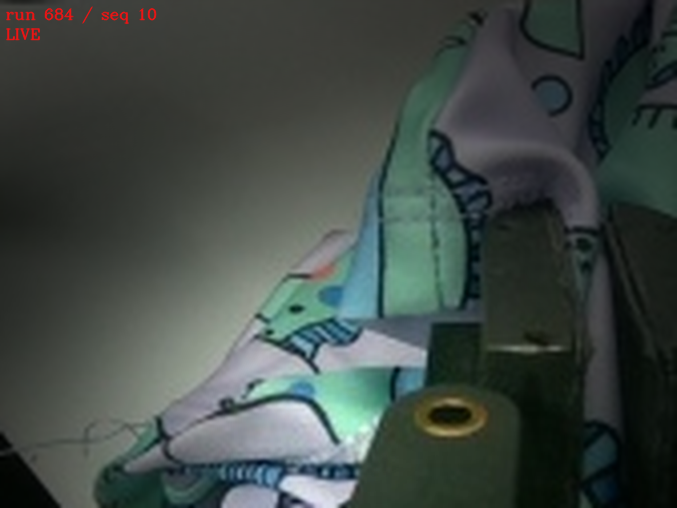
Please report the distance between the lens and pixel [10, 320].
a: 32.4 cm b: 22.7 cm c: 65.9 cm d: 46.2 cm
b
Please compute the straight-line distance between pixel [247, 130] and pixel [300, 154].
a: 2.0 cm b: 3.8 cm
a
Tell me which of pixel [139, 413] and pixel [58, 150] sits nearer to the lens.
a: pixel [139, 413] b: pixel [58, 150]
a
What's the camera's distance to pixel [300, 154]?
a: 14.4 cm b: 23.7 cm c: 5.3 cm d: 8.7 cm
b
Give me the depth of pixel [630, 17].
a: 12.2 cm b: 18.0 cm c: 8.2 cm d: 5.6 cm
a
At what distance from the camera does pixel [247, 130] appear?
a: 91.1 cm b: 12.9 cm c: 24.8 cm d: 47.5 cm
c
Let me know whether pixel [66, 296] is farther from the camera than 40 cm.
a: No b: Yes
a
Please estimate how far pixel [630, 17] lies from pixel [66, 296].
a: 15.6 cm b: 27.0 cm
a
